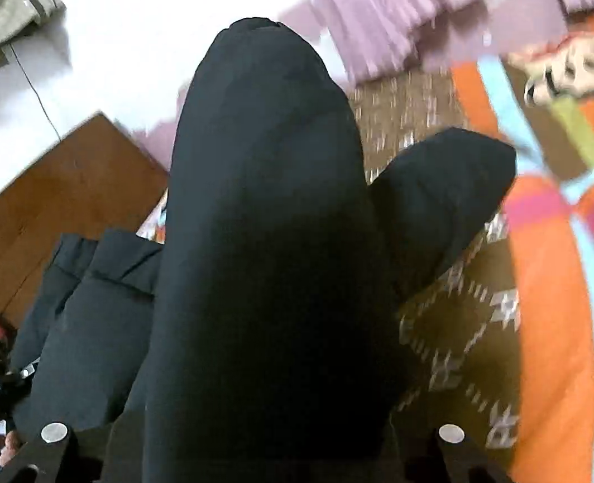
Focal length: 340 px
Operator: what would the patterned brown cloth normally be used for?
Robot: probably covering a bed
Operator: Compute the depth of the spot at x=42, y=226 in camera coordinates. [centimeters]
Robot: 93.9cm
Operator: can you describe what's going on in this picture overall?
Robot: a big piece of black fabric fills the middle of the view, right in front of the gripper. behind it there's brown patterned cloth and a colourful cloth with orange and light blue on the right. there's also some pinkish-purple fabric near the top and a brown panel on the left.
Operator: Which is farther away in this picture, the spot at x=325, y=38 or the brown bedcover at x=463, y=335?
Robot: the spot at x=325, y=38
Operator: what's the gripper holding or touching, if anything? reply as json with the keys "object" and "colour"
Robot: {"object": "fabric", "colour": "black"}
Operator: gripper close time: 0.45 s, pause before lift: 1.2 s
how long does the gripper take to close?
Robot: 0.45 s
